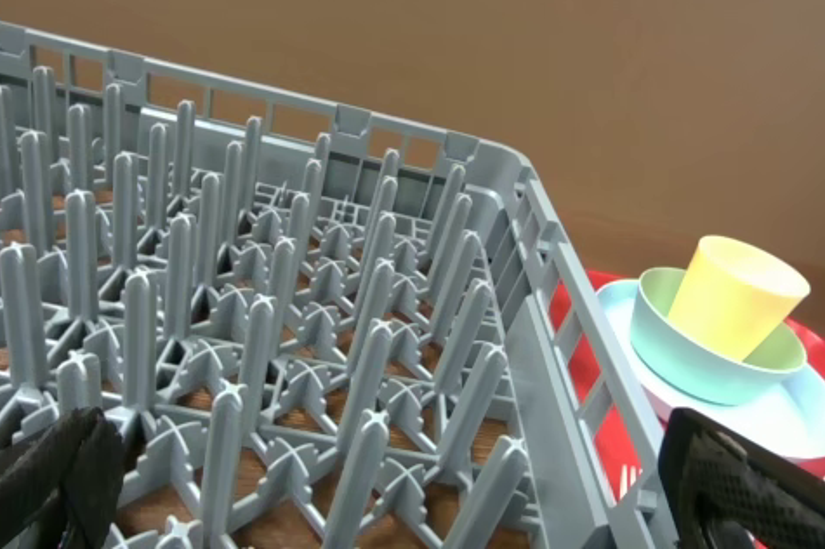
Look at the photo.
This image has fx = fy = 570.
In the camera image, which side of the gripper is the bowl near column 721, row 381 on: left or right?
right

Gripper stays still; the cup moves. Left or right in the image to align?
left

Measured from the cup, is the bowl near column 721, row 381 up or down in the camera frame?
down

